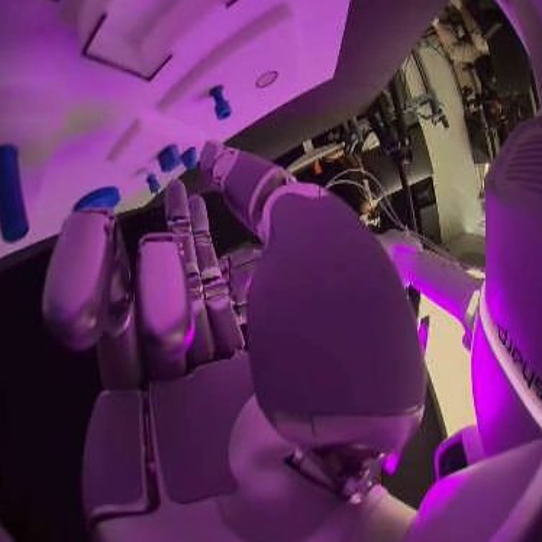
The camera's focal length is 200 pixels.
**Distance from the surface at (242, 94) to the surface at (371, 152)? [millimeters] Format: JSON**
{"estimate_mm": 1437}

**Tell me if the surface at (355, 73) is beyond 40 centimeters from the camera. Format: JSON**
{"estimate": false}

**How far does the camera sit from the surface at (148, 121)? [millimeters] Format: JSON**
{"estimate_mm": 114}

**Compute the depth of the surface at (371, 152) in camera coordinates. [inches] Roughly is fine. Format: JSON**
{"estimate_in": 48}

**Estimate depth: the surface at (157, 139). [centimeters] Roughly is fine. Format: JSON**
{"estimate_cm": 14}

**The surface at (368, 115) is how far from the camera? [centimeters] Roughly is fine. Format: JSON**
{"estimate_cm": 54}

